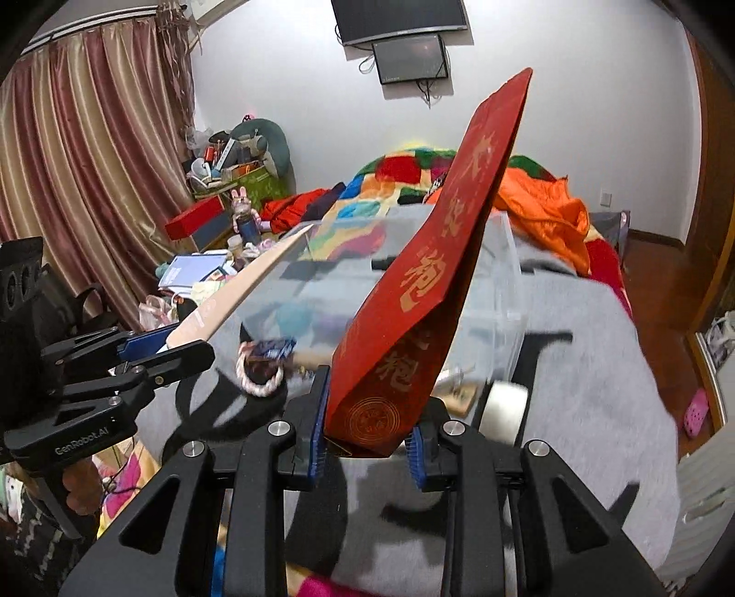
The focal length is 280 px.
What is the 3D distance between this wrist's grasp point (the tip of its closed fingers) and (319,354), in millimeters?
123

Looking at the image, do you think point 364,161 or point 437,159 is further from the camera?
point 364,161

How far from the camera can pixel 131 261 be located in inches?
55.35

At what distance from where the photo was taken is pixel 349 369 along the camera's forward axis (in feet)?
0.277

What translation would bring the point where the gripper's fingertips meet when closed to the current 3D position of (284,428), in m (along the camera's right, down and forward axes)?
(-0.024, 0.000, -0.053)

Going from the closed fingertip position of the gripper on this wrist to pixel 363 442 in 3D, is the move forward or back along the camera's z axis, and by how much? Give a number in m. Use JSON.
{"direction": "back", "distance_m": 0.047}

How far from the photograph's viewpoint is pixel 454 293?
0.066m

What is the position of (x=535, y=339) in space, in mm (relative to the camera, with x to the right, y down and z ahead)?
(154, 31, 218)

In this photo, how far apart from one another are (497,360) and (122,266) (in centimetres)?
202.8

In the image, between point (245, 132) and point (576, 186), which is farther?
point (245, 132)

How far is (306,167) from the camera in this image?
6.108ft

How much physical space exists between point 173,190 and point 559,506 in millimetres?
2193

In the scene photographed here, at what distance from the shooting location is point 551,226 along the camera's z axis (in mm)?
400

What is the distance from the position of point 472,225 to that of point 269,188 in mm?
2014

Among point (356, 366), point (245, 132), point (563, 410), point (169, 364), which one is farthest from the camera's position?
point (245, 132)

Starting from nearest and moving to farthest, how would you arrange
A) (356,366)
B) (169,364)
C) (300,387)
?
(356,366) < (169,364) < (300,387)

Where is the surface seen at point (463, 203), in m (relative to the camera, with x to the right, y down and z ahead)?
(0.027, -0.027, 0.068)

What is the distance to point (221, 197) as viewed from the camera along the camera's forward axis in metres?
1.236

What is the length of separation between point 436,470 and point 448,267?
5.4 centimetres

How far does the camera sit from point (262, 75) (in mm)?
1405

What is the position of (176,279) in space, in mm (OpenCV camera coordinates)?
(-672, -92, 866)

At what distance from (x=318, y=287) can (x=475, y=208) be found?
314 millimetres

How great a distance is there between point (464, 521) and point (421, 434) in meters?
0.035

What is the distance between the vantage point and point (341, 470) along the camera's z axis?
6.62 inches

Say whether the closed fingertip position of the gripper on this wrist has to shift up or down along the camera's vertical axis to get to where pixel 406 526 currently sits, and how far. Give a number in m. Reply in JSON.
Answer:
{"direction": "down", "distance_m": 0.095}

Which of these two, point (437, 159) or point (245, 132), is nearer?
point (437, 159)

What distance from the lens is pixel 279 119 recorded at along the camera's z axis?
5.353 ft
